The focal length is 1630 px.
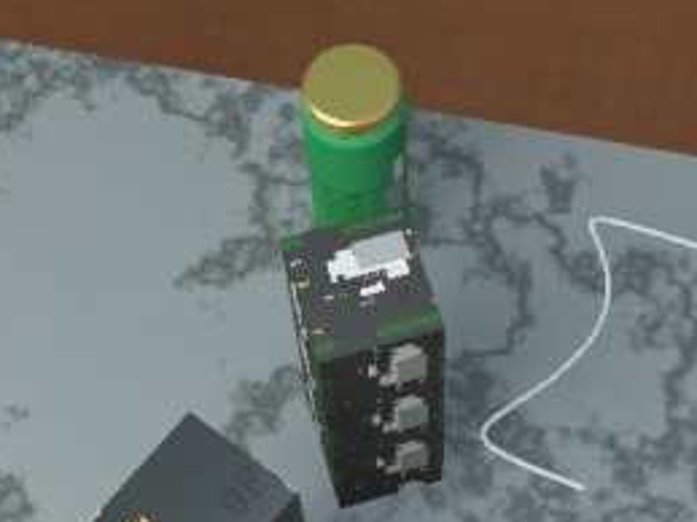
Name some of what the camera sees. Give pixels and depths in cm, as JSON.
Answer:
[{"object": "box", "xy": [370, 353], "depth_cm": 79.3}]

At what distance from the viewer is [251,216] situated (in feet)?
3.492

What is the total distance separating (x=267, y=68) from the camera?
2.232 meters

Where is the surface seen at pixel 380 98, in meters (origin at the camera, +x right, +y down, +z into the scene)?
(0.018, -0.091, 0.919)

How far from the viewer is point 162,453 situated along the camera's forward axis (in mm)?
738

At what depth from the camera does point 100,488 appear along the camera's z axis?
3.201 ft

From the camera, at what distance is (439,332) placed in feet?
2.605

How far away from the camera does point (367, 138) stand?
927 mm

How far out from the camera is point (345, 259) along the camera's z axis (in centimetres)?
81.3

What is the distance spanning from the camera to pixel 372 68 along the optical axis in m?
0.929
